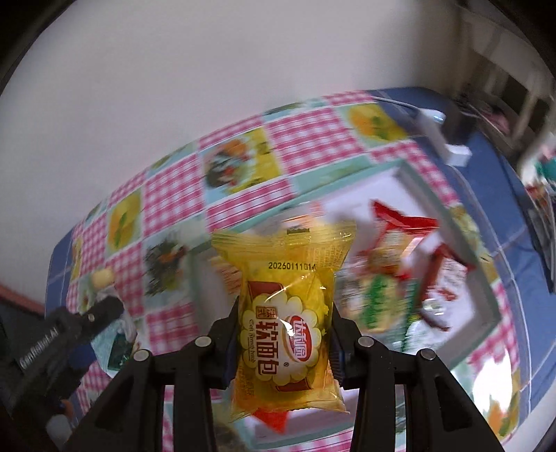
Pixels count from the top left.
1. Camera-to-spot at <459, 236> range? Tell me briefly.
Close to 177mm.
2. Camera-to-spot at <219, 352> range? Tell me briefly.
Close to 73mm.
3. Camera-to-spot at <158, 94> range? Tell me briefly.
Close to 248mm.
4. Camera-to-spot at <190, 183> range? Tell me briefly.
Close to 312mm.
